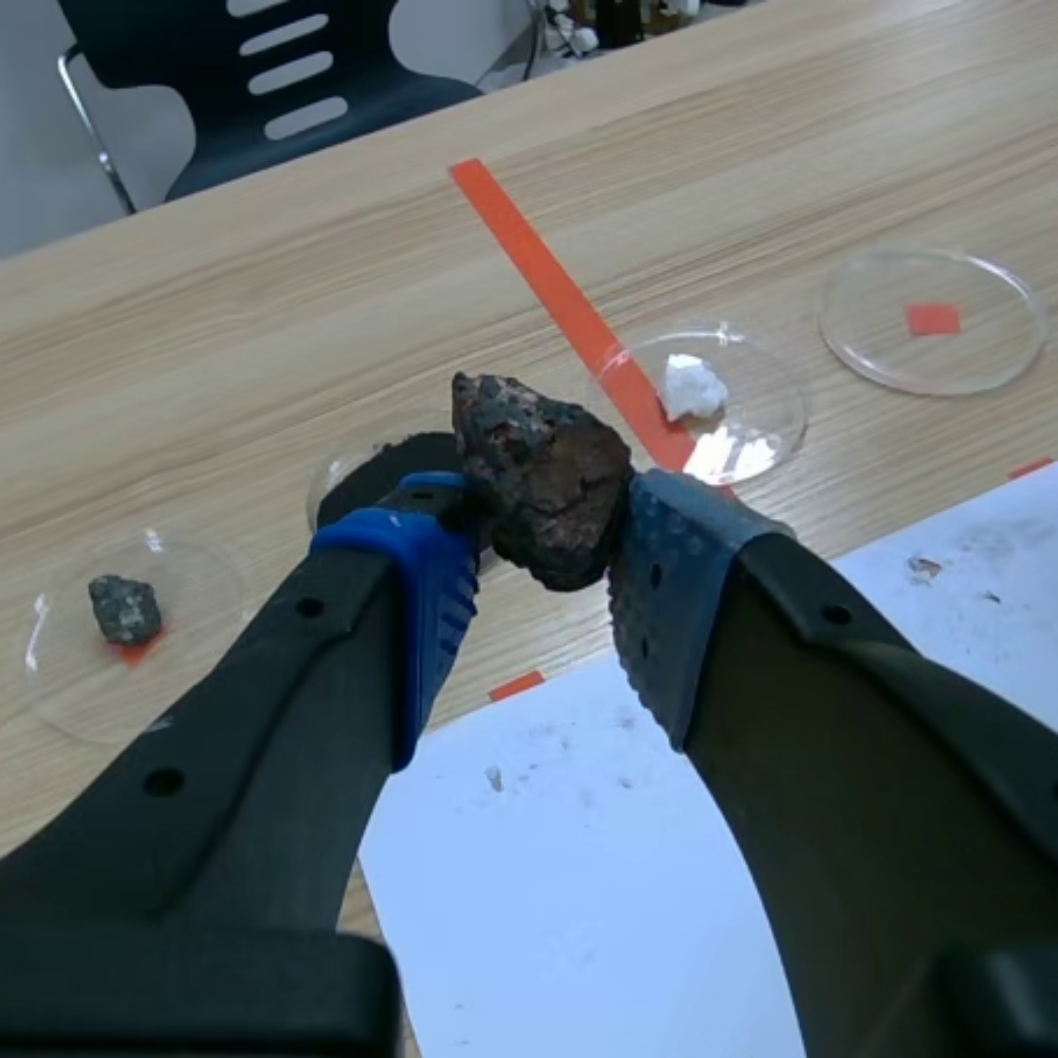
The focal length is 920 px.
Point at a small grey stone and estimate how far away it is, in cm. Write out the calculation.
Position in the image: (124, 611)
Edge pixels: (115, 576), (138, 647)
Size in pixels = sqrt((138 - 115)**2 + (647 - 576)**2) = 75 px
Real size ~ 2.9 cm
Depth = focal length * real size / size in pixels = 920 * 2.9 / 75 = 35.6 cm
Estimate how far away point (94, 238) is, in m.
0.535
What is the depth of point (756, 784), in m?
0.109
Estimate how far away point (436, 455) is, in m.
0.393
